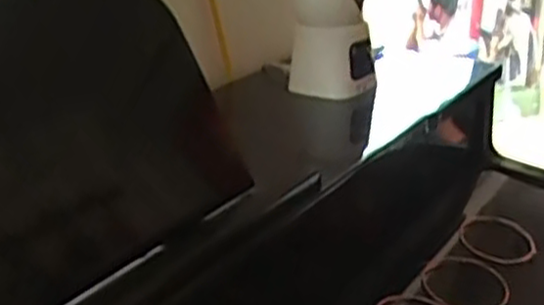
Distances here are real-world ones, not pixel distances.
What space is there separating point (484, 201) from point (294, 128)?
23.1cm

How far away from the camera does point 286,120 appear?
77.8 centimetres

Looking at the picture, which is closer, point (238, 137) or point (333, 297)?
point (333, 297)

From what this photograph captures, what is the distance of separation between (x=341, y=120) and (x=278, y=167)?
11.1cm

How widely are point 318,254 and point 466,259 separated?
6.21 inches

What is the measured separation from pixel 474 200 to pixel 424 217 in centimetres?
7.1

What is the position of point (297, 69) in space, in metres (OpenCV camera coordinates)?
(0.026, -0.081, 0.750)

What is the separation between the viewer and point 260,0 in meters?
0.82

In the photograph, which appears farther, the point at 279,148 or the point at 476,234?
the point at 279,148

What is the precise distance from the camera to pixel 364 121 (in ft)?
2.44

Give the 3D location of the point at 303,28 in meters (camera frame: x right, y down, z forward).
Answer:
(0.031, -0.120, 0.741)

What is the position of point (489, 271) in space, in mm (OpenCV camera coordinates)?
(180, 98, 623)

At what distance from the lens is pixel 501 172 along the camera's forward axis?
0.79m

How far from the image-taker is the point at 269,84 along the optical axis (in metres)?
0.79

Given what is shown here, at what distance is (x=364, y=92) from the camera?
28.38 inches

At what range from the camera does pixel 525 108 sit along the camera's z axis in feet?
9.16

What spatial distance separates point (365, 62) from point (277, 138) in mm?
131

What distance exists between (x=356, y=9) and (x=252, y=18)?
17.2 cm

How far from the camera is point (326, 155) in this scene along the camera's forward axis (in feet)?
2.53

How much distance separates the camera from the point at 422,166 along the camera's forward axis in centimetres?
83.9

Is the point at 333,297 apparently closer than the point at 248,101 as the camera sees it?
Yes
